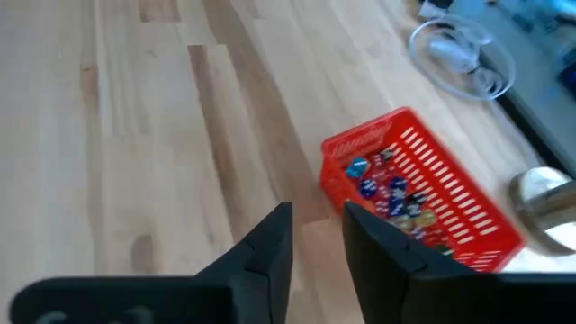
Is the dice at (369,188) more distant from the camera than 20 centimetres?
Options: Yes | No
Yes
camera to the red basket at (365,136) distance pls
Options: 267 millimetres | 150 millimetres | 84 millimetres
267 millimetres
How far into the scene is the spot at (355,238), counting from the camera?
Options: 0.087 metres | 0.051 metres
0.087 metres
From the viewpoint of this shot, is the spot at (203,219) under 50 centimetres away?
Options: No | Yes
Yes
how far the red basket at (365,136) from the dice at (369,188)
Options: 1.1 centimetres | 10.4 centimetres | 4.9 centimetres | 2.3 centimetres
4.9 centimetres
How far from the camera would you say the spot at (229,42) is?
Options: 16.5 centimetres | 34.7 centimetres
34.7 centimetres
